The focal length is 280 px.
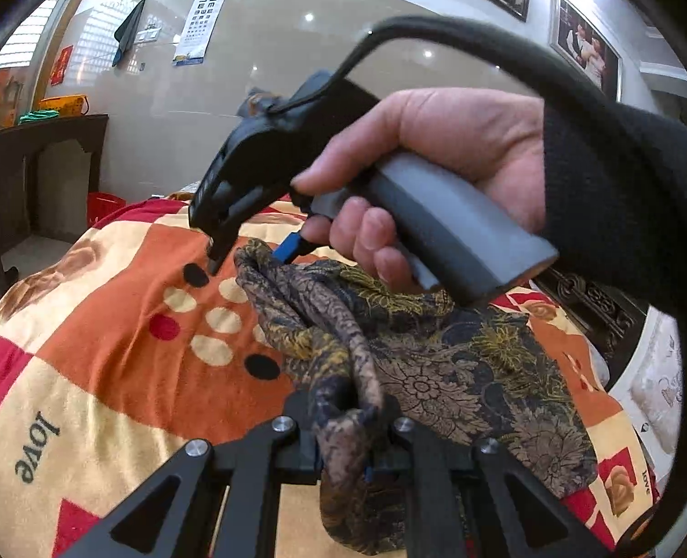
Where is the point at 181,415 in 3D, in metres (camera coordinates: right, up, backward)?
(-0.116, -0.096, -0.157)

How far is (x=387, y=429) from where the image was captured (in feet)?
0.252

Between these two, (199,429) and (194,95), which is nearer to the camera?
(199,429)

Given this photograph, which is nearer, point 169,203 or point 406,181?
point 406,181

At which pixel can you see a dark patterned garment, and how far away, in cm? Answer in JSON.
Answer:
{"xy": [464, 374], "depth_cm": 26.9}

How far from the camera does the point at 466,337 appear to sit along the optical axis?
1.013 ft

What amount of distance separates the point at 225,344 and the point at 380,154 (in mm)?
205

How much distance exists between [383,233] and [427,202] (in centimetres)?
2.2

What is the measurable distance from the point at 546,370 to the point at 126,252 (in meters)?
0.581

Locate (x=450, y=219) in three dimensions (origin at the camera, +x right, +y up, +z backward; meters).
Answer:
(0.038, 0.021, -0.091)

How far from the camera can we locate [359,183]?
120 mm

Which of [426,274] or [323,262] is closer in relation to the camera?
[426,274]

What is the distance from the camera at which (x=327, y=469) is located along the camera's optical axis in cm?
6.6

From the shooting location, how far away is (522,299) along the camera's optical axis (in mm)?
611

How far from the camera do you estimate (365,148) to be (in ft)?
0.340

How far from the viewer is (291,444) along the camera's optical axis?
0.234 ft

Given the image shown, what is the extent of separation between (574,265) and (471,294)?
0.128 ft

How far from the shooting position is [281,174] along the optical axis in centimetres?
13.6

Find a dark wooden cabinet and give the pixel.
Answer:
[7,177]
